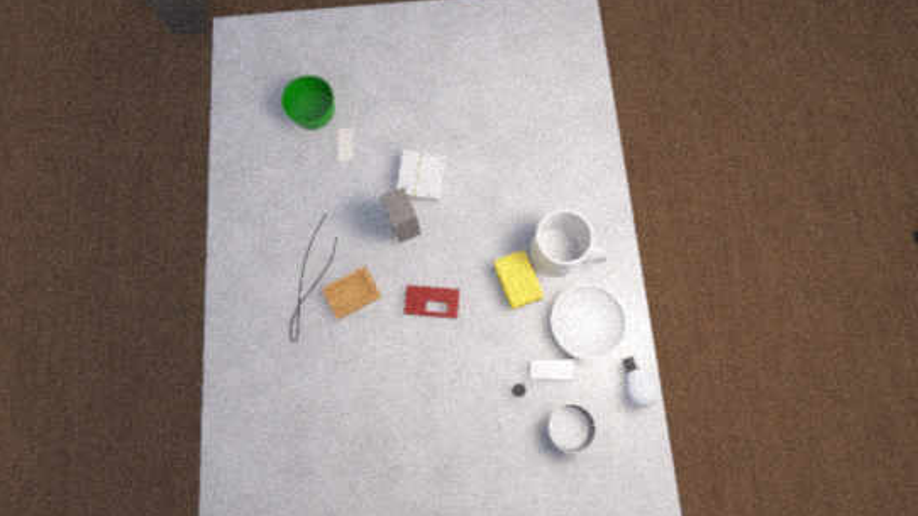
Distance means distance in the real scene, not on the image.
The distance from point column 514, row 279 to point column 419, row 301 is 167 mm.
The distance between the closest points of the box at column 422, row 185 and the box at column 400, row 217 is 13 mm.
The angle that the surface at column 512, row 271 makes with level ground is 0°.
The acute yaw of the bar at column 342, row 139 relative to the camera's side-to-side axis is 87°.
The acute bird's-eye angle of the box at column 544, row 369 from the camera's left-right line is 1°.
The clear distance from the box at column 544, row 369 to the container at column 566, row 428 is 40 mm.
